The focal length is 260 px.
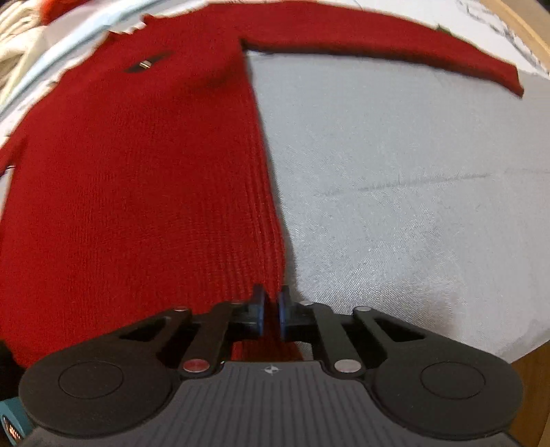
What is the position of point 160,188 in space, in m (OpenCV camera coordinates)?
(-0.088, -0.033, 0.187)

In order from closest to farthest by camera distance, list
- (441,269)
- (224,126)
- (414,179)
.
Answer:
(441,269), (414,179), (224,126)

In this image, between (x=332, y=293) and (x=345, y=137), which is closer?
(x=332, y=293)

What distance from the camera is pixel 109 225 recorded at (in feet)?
0.595

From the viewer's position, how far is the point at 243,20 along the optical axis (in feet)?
0.884

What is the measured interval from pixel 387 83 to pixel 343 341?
0.262 meters

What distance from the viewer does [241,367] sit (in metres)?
0.058

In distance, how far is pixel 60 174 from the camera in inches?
8.33

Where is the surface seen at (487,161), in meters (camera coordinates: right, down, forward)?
(0.210, -0.068, 0.180)

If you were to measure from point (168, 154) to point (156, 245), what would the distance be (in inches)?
3.32

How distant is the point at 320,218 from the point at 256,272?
0.064m

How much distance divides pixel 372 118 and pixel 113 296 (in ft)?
0.868

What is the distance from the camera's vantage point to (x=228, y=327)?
82mm

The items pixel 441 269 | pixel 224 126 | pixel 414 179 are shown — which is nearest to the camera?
pixel 441 269

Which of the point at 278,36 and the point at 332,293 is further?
the point at 278,36

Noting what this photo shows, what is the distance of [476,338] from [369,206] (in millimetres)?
141

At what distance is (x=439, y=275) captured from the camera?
0.529 ft

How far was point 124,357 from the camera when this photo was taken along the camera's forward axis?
0.182 feet

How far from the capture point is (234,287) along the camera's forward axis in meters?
0.155

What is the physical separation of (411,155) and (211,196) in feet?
0.553

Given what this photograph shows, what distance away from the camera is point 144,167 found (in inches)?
7.76

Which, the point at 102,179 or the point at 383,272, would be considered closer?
the point at 383,272

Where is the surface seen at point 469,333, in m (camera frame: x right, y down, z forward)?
(0.150, 0.077, 0.143)
